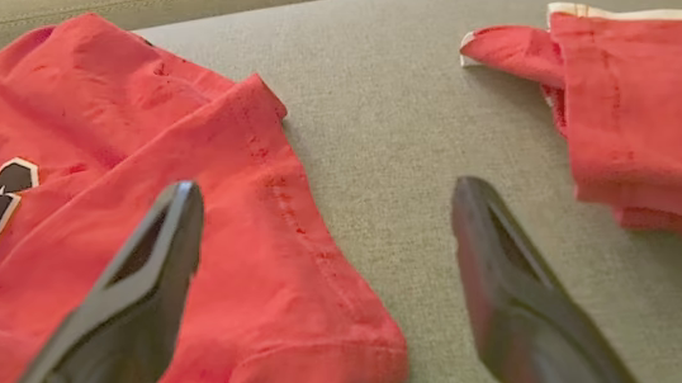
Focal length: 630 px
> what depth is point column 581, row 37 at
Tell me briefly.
25.9 cm, roughly.
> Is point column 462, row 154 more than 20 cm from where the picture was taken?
yes
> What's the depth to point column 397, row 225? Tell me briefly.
Around 24.4 cm.
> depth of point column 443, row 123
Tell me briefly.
Its depth is about 28.7 cm.
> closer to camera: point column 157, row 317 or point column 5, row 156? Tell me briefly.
Pretty sure it's point column 157, row 317.
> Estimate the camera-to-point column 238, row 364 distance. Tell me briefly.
I'd say 18.4 cm.
